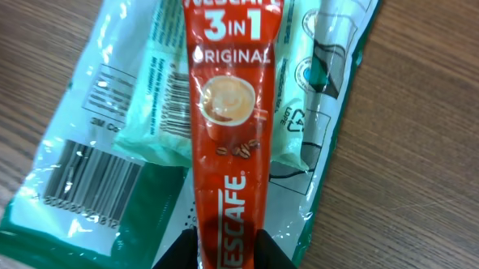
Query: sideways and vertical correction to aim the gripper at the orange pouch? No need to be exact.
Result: Right 0 centimeters; up 7 centimeters
